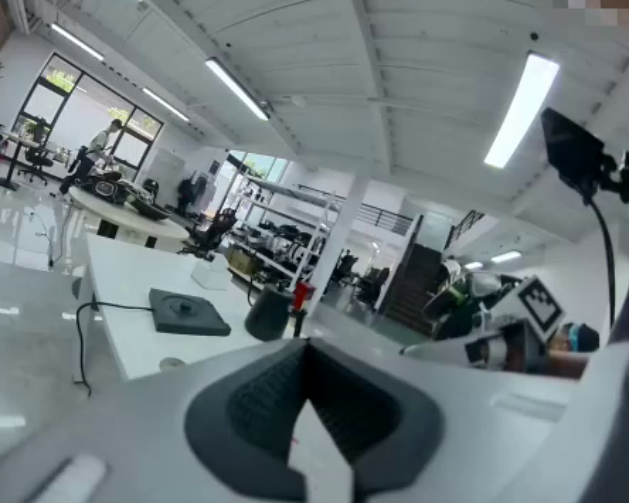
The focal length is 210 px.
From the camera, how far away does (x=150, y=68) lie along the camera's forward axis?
230.2cm

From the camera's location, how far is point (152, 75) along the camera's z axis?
2.391 metres

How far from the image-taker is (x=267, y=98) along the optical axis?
2693 millimetres

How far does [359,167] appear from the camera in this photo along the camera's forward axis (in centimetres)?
350.2

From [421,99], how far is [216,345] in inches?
100.26

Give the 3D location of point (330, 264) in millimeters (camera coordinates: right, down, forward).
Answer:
(266, 209, 3468)

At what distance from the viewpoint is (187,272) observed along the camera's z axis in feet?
2.657

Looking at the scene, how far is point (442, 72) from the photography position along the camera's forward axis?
4.341 feet

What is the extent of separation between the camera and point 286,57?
70.31 inches

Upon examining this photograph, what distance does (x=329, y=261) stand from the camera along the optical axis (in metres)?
3.464

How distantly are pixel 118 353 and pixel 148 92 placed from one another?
4848 millimetres

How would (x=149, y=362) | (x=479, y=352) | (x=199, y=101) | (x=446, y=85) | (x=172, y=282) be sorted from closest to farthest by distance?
1. (x=479, y=352)
2. (x=149, y=362)
3. (x=172, y=282)
4. (x=446, y=85)
5. (x=199, y=101)

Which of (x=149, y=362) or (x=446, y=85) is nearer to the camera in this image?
(x=149, y=362)

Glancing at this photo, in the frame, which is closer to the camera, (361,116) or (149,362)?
(149,362)

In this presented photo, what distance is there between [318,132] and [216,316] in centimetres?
343.8

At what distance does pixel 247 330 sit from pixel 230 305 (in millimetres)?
158

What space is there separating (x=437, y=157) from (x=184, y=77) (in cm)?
424.8

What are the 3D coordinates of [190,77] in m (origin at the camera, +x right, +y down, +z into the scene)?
(-2.049, -2.885, 2.549)

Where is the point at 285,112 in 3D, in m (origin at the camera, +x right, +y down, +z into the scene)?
(-0.443, -2.203, 2.956)

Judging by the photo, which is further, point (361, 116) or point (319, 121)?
point (319, 121)

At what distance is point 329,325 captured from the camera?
346.8cm

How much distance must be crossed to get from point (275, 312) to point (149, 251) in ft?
2.126

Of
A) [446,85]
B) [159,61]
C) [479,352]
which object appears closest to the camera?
[479,352]
